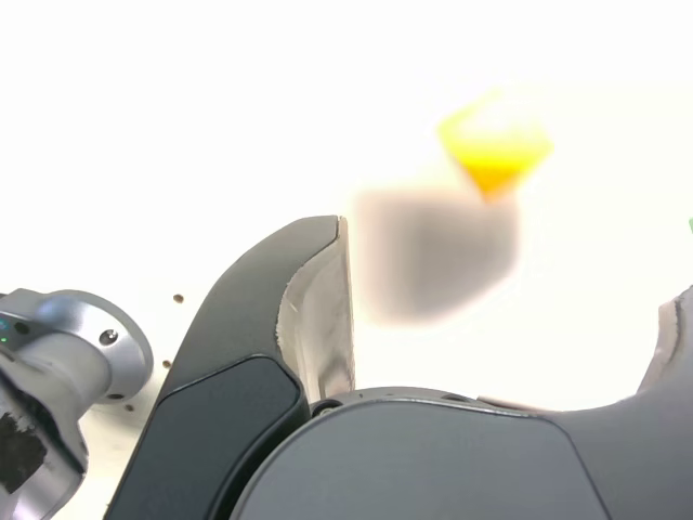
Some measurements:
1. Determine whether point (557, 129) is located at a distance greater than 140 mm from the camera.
yes
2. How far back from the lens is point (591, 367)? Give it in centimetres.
29 cm
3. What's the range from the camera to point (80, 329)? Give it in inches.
12 in
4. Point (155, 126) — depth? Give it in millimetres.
259 mm
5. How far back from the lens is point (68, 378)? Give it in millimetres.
290 mm
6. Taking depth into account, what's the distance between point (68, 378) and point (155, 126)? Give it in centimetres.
18 cm
